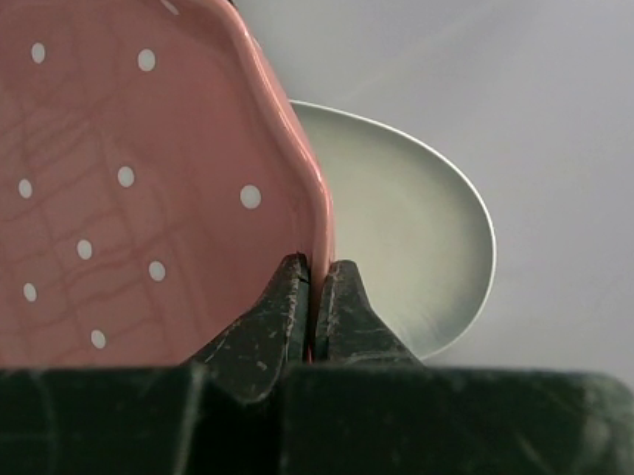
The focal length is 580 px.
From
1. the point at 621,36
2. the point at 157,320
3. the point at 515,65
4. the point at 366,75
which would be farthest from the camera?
the point at 366,75

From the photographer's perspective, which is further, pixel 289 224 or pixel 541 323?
pixel 541 323

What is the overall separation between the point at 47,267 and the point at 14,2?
0.087 m

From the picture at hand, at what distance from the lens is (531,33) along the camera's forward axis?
630 mm

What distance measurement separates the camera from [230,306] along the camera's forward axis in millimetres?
168

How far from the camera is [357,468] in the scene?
3.2cm

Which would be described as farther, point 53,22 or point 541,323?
point 541,323

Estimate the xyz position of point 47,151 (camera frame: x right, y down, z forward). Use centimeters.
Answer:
(-8.9, -2.9, 19.5)

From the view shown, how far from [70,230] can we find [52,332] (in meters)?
0.036

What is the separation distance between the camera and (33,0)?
0.184m

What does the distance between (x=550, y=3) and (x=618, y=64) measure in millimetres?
99

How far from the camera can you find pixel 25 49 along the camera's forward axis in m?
0.191

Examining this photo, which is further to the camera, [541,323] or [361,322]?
[541,323]

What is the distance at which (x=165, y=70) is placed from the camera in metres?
0.171

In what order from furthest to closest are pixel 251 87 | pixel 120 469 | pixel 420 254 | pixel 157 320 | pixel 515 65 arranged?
pixel 515 65
pixel 420 254
pixel 157 320
pixel 251 87
pixel 120 469

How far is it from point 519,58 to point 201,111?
57.3 cm

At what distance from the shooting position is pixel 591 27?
600 mm

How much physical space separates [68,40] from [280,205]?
9.3 centimetres

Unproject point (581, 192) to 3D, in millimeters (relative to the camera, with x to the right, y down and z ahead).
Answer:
(313, -53, 664)

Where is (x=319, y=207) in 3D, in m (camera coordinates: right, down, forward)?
(0.001, -0.008, 0.146)

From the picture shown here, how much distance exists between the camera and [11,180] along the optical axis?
0.666 ft

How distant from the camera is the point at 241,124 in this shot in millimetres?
160

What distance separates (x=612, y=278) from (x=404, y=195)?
407 mm
